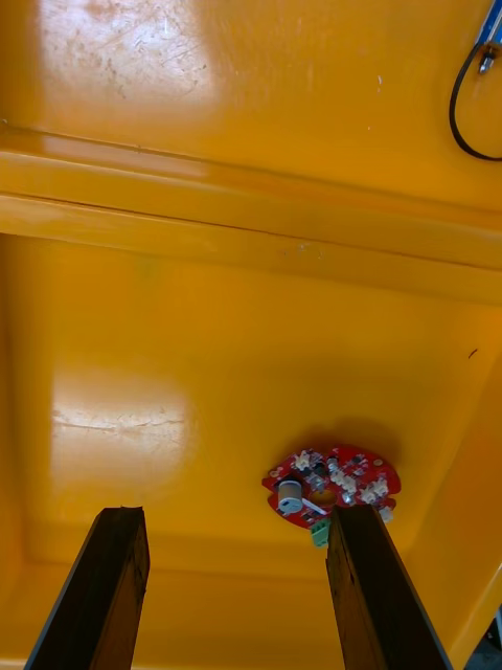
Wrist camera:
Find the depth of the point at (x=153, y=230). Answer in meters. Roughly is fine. 0.16
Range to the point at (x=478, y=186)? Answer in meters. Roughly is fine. 0.22
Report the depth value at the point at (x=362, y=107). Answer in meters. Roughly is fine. 0.20
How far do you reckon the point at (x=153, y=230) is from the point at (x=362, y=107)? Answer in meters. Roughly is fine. 0.12
